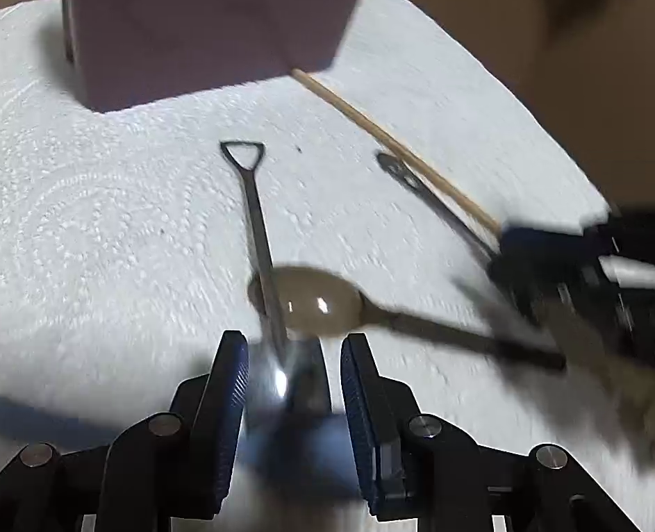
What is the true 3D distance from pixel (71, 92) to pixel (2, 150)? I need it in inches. 2.2 in
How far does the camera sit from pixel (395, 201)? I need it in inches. 8.8 in
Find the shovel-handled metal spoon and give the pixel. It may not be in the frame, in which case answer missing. (255, 214)
